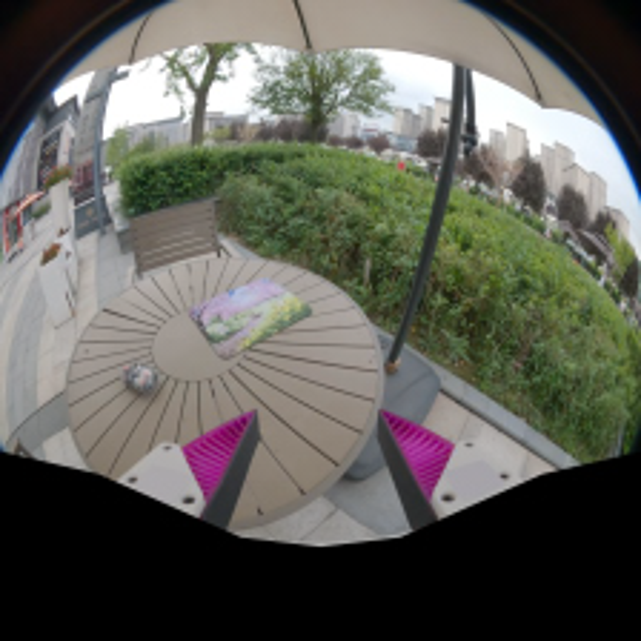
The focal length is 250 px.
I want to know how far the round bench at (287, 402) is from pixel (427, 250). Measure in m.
0.760
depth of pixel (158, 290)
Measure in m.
0.660
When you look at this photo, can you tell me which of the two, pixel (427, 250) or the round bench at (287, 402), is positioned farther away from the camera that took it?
pixel (427, 250)
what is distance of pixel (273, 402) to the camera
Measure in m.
0.437
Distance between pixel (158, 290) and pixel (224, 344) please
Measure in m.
0.352
